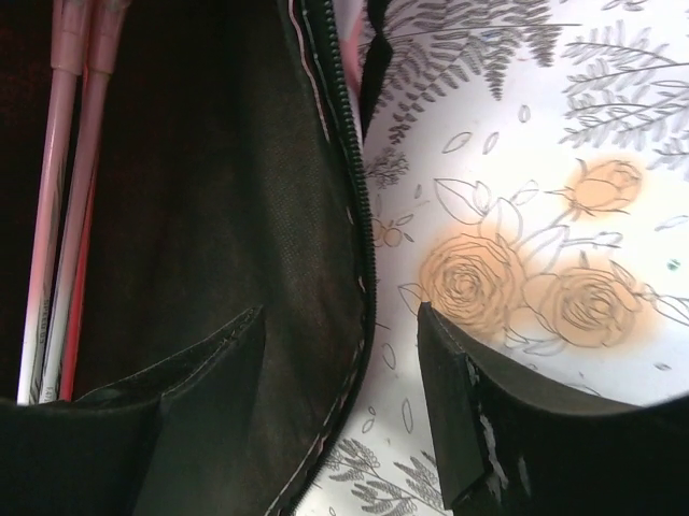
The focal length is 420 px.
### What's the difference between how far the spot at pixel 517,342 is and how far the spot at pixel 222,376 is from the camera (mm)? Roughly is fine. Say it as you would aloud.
fifty-three millimetres

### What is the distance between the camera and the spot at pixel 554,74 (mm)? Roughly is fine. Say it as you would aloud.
one hundred fifty millimetres

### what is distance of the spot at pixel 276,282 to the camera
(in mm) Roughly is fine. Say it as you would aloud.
one hundred ninety-two millimetres

